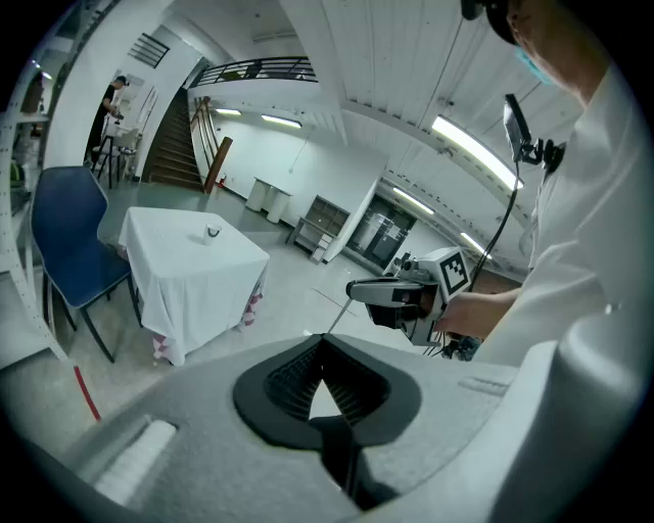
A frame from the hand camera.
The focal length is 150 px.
(1) distance from point 461,212 to point 230,229? (in centimeters) Leave out the unit.
Solution: 487
(2) distance from point 214,190 to point 279,329? (in centimeters) Leave out the unit.
Solution: 386
(3) distance from point 260,239 to point 326,227? (in centimeters) Leave out the unit.
Solution: 154
